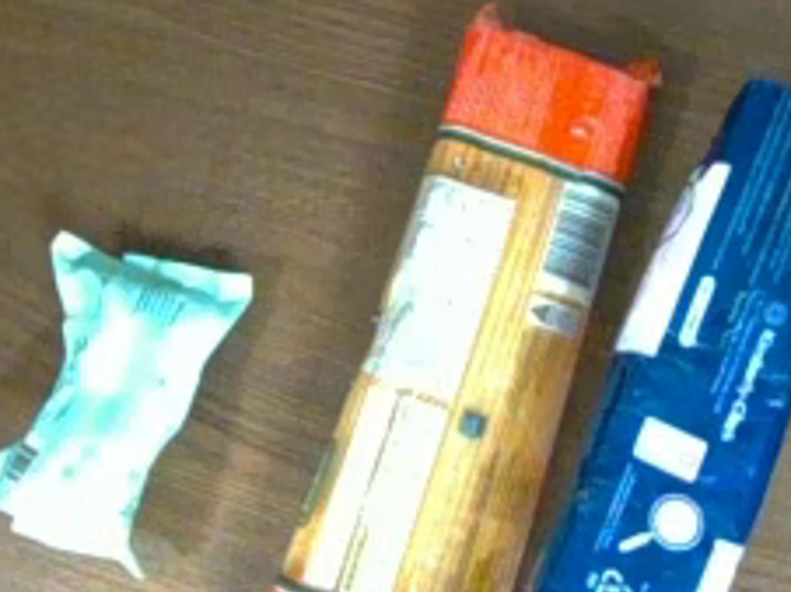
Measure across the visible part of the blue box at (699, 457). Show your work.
True size ≈ 5.8 cm
Edges: (599, 420), (766, 483)
Size in the image = √((766 - 599)² + (483 - 420)²) = 178 px
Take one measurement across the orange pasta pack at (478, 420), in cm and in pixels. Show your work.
True size ≈ 7.7 cm
Edges: (357, 376), (551, 447)
Size in the image = √((551 - 357)² + (447 - 376)²) = 207 px
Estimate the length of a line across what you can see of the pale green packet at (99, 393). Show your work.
True size ≈ 11.7 cm
Edges: (41, 542), (153, 255)
Size in the image = √((153 - 41)² + (542 - 255)²) = 308 px
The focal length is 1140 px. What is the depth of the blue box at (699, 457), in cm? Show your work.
Distance from the camera = focal length × true size / size in the image = 1140 × 5.8 / 178 = 37.1 cm
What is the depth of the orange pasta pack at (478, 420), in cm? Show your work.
Distance from the camera = focal length × true size / size in the image = 1140 × 7.7 / 207 = 42.4 cm
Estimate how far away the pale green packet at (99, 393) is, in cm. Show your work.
Distance from the camera = focal length × true size / size in the image = 1140 × 11.7 / 308 = 43.3 cm
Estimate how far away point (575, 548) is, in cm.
37.2
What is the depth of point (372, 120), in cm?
49.7
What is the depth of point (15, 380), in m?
0.48
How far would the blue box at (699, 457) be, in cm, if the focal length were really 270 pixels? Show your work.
Distance from the camera = focal length × true size / size in the image = 270 × 5.8 / 178 = 8.8 cm
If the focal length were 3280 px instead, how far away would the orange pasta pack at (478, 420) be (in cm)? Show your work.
Distance from the camera = focal length × true size / size in the image = 3280 × 7.7 / 207 = 122.0 cm
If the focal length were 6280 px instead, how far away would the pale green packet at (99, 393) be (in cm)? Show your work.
Distance from the camera = focal length × true size / size in the image = 6280 × 11.7 / 308 = 238.6 cm
